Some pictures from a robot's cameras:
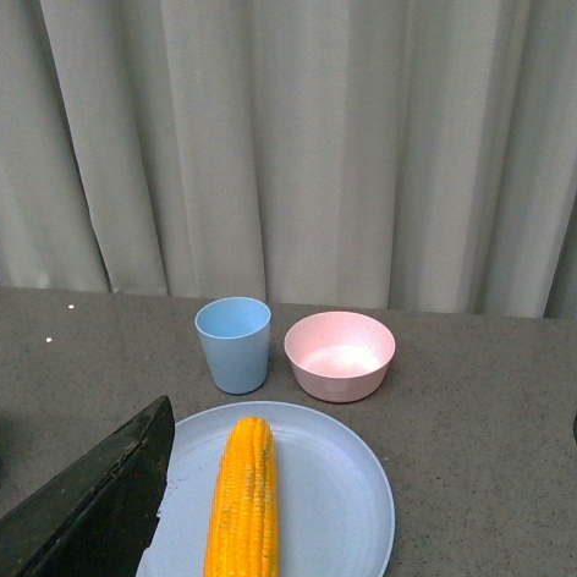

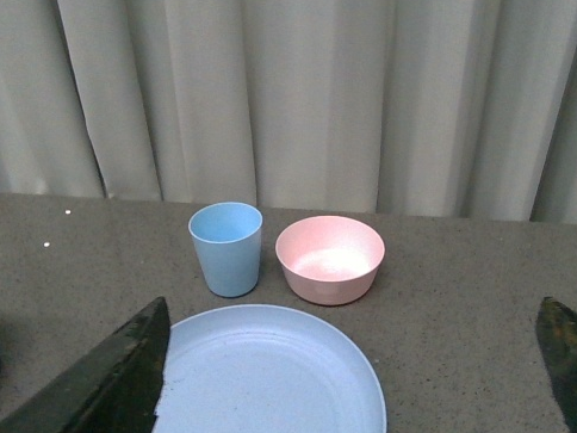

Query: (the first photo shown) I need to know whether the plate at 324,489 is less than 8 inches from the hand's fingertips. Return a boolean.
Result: false
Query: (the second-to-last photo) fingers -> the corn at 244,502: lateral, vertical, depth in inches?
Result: 2.5 inches to the left / 8.6 inches down / 5.6 inches forward
